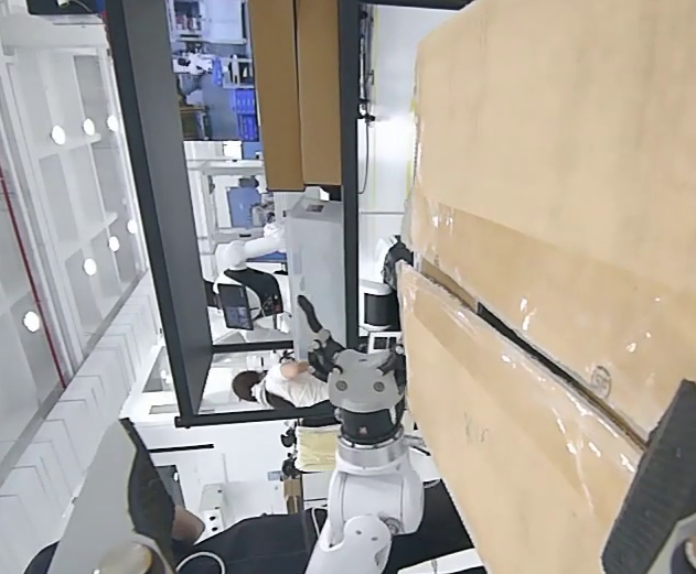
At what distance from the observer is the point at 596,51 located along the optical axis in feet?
0.414

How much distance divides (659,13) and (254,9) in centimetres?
81.7

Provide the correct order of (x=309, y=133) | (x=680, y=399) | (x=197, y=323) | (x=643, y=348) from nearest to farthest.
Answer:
1. (x=680, y=399)
2. (x=643, y=348)
3. (x=309, y=133)
4. (x=197, y=323)

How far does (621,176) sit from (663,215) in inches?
0.69

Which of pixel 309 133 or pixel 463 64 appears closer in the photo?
pixel 463 64

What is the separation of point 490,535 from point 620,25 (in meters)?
0.218

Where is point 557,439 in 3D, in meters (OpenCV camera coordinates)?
(0.062, 0.046, 0.151)

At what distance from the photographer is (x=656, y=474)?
0.079 metres

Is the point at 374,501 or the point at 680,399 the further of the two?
the point at 374,501

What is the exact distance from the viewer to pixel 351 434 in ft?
1.822

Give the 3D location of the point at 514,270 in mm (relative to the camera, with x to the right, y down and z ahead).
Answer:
(55, -4, 175)

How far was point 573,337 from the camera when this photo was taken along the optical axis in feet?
0.457

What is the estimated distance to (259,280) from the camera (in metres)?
2.069

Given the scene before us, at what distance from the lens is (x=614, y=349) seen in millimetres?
120

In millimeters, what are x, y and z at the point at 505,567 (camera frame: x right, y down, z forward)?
(68, 124, 216)

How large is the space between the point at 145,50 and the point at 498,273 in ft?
2.874

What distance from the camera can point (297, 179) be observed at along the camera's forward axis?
0.881 metres

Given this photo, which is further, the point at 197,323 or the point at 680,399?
the point at 197,323

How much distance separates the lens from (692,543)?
6.1 cm

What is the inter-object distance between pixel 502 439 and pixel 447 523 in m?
0.732

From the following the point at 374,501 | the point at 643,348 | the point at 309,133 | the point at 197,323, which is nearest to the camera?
the point at 643,348

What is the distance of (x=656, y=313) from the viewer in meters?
0.106

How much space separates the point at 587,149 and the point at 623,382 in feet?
0.194
